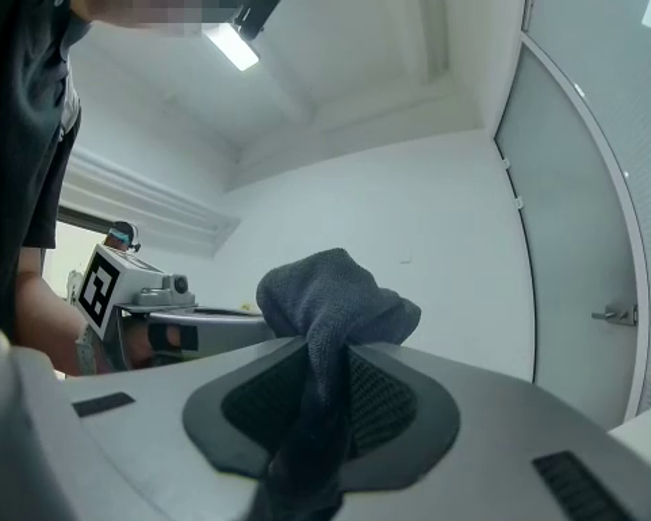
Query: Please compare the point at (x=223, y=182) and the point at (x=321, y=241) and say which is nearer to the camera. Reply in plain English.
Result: For the point at (x=223, y=182) versus the point at (x=321, y=241), closer to the camera is the point at (x=321, y=241).
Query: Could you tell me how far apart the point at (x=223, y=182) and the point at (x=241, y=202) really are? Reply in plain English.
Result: Taking depth into account, the point at (x=223, y=182) and the point at (x=241, y=202) are 0.50 m apart.
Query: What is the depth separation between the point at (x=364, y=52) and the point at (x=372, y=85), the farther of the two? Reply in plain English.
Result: Seen from the camera, the point at (x=372, y=85) lies further off than the point at (x=364, y=52) by about 0.40 m.
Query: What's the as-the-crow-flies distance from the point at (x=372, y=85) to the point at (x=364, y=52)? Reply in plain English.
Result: A string stretched from the point at (x=372, y=85) to the point at (x=364, y=52) would measure 0.44 m.
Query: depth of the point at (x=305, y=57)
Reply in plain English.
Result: From the look of it, the point at (x=305, y=57) is 1.50 m from the camera.
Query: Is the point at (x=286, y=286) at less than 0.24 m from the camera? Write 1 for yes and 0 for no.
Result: 1
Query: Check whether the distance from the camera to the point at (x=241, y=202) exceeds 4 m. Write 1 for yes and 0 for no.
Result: 0
